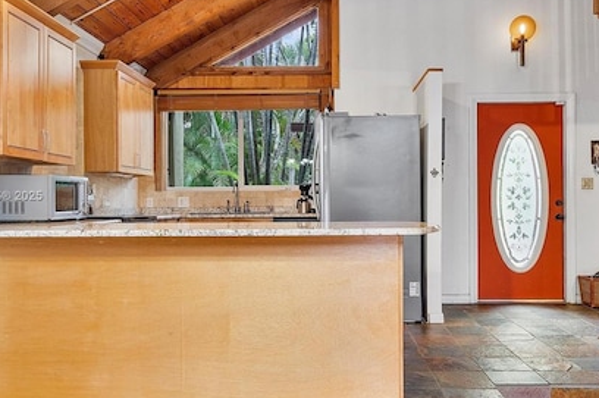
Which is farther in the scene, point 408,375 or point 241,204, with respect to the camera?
point 241,204

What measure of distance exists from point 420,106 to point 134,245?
3.01 meters

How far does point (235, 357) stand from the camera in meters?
2.76

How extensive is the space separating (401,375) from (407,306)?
195 centimetres

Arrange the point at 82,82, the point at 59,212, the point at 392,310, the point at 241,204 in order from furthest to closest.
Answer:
the point at 241,204, the point at 82,82, the point at 59,212, the point at 392,310

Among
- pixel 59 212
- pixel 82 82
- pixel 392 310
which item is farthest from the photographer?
pixel 82 82

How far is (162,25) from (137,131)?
39.1 inches

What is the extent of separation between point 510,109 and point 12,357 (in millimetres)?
4416

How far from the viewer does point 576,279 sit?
17.0 ft

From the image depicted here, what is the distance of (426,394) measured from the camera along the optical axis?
2871 mm

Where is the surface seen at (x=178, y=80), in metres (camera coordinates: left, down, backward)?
(1.28, -1.26, -6.21)

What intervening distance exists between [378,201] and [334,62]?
1.58 meters

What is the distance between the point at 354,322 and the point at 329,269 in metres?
0.28

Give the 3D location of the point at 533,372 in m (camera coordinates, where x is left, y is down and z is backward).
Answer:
(-1.31, 0.97, -3.19)

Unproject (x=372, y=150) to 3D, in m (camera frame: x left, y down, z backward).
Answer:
(-0.59, -0.39, -4.64)

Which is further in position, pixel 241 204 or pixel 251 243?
pixel 241 204

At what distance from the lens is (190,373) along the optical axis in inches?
110

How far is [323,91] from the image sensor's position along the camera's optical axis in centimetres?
610

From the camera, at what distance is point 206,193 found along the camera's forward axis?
6.33 meters

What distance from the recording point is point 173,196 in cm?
629

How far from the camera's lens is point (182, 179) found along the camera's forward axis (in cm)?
643

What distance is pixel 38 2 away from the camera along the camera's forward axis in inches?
154
